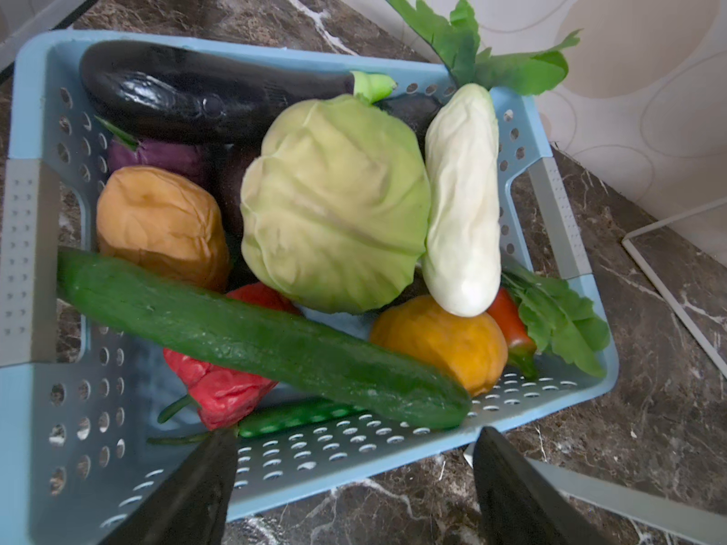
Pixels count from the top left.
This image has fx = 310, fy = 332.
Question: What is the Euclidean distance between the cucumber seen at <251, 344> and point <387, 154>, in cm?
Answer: approximately 9.1 centimetres

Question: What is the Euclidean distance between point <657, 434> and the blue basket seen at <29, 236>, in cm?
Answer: approximately 47.0 centimetres

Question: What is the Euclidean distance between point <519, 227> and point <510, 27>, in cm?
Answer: approximately 19.4 centimetres

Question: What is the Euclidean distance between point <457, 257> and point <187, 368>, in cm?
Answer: approximately 14.0 centimetres

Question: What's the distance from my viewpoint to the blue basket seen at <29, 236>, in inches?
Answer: approximately 4.5 inches

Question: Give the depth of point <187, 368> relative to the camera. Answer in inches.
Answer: approximately 5.6 inches

